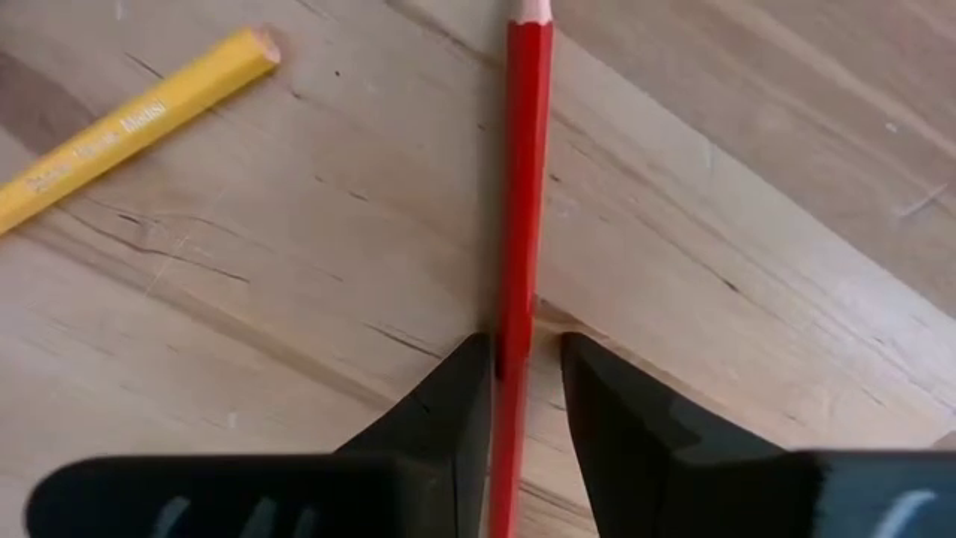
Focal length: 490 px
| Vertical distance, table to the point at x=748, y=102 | 0.0 cm |
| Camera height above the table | 9.1 cm |
